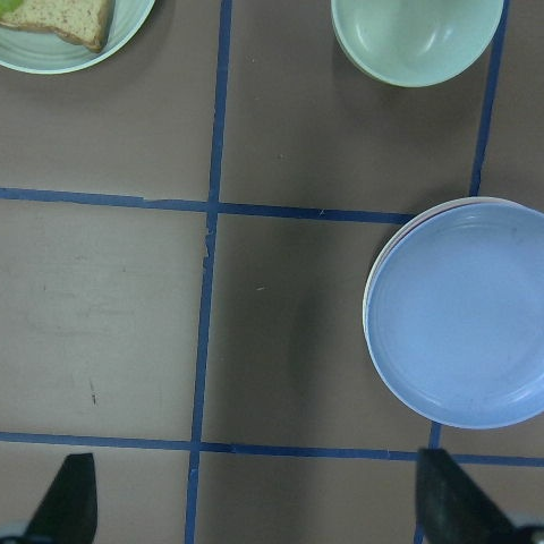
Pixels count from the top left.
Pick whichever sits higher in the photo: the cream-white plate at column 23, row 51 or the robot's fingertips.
the cream-white plate at column 23, row 51
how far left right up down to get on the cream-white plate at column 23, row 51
176 millimetres to the left, 218 millimetres up
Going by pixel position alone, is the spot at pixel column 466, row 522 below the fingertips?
yes
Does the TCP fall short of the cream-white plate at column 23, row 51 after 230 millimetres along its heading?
yes
